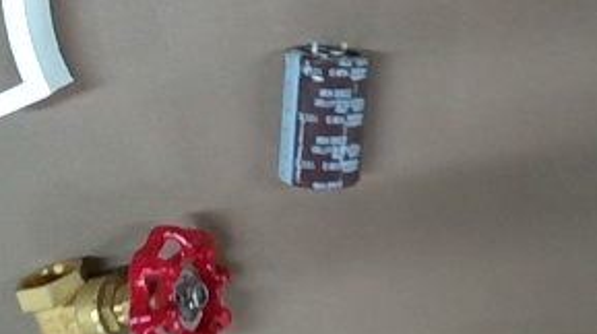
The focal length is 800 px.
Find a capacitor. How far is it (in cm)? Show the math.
Pixel: (323, 124)
Edge pixels: (283, 113), (365, 120)
Span in the image = √((365 - 283)² + (120 - 113)²) = 82 px
Actual span ≈ 2.8 cm
Distance from the camera = focal length · actual span / span in the image = 800 · 2.8 / 82 = 27.3 cm
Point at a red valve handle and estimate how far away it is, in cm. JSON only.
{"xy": [180, 316], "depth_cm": 27.7}
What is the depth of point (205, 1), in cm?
28.9
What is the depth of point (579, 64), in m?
0.29
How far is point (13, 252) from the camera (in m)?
0.31
